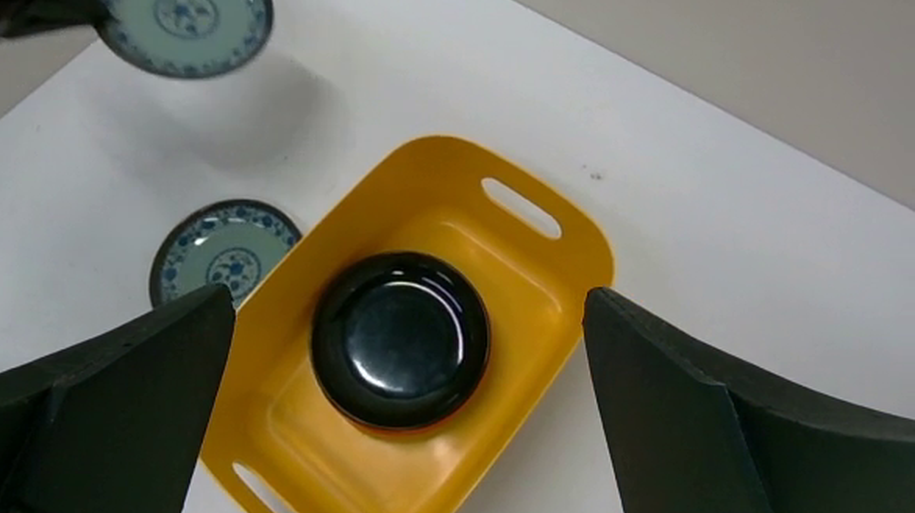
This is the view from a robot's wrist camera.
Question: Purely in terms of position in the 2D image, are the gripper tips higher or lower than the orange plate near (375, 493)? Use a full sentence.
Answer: In the 2D image, the gripper tips appear higher than the orange plate near (375, 493).

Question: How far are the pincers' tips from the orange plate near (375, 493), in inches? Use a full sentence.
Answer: The distance separating the orange plate near (375, 493) from the fingertips is 15.9 in.

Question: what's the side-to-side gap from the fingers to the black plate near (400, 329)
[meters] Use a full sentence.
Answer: The lateral move that lines the hand up with the black plate near (400, 329) is 0.019 m to the left.

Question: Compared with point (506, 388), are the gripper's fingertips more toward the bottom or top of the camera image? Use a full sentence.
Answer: The gripper's fingertips are nearer the top of the camera image than point (506, 388).

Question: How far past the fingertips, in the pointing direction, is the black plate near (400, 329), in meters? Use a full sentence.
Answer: Measured along the approach axis, the fingertips are short of the black plate near (400, 329) by 0.179 m.

